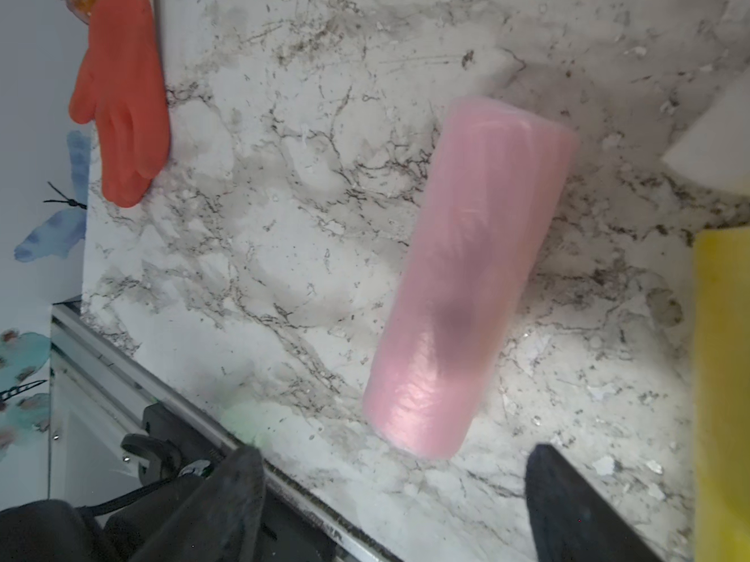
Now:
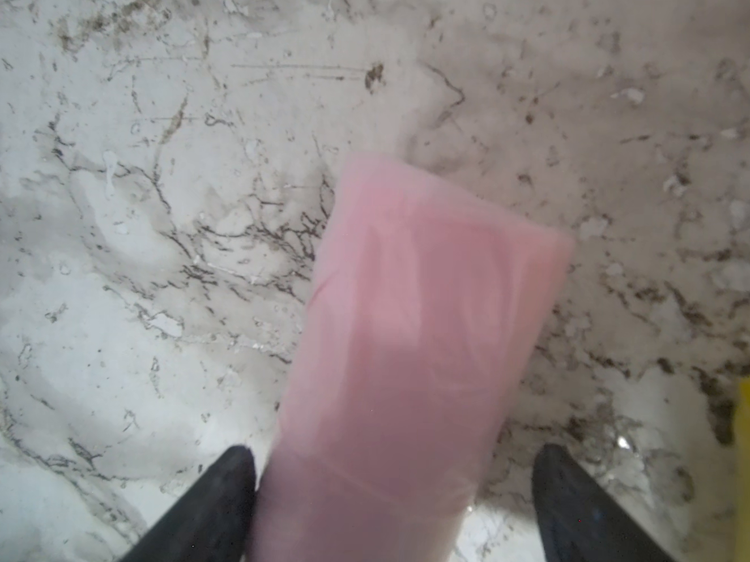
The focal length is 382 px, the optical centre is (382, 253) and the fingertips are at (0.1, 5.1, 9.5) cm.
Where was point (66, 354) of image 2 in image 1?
[274, 250]
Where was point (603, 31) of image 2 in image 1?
[618, 11]
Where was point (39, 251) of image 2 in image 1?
[260, 188]
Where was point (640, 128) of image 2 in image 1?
[644, 71]
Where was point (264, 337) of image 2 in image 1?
[394, 231]
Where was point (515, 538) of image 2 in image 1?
[556, 353]
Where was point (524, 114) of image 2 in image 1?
[565, 71]
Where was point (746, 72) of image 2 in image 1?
[719, 26]
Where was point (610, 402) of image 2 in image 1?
[623, 257]
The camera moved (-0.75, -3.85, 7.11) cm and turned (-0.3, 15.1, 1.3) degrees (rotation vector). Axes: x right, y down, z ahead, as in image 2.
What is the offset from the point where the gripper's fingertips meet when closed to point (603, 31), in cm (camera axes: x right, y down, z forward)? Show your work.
Same point in image 1: (618, 11)
Lens distortion: small
Without the rotation = (618, 11) rotated by (0.3, -15.1, -1.3) degrees = (492, 32)
Parallax in x = 492 - 603 = -111 px
Pixels from centre = 492 - 382 = 110 px
Depth = (focal length × move right - pixels from centre × move ahead) / parallax = (382 × (-0.75) - 110 × 7.11) / (-111) = (-286.5 - 782.1) / (-111) = -1068.6 / (-111) = 9.6 cm
Right of the camera ≈ 5.6 cm
Down from the camera ≈ -5.3 cm
Offset = (right, down, depth) - fingertips = (5.6, -5.3, 9.6) - (0.1, 5.1, 9.5) = (5.5, -10.4, 0.1) cm
Would the fingertips close on that exact spot? no
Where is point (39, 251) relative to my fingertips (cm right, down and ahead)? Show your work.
Same point in image 1: (260, 188)
Lens distortion: small
Without the rotation = (260, 188) rotated by (0.3, -15.1, -1.3) degrees = (134, 181)
Parallax in x = 134 - 39 = 95 px
Pixels from centre = 134 - 382 = -248 px
Depth = (focal length × move right - pixels from centre × move ahead) / parallax = (382 × (-0.75) - (-248) × 7.11) / 95 = (-286.5 - (-1763.28)) / 95 = 1476.78 / 95 = 15.5 cm
Right of the camera = (x - centre x) × depth / focal length = (39 - 382) × 15.5 / 382 = -13.9 cm
Down from the camera = (y - centre y) × depth / focal length = (251 - 253) × 15.5 / 382 = -0.1 cm
Offset = (right, down, depth) - fingertips = (-13.9, -0.1, 15.5) - (0.1, 5.1, 9.5) = (-14.0, -5.2, 6.0) cm
Would the fingertips close on that exact spot? no
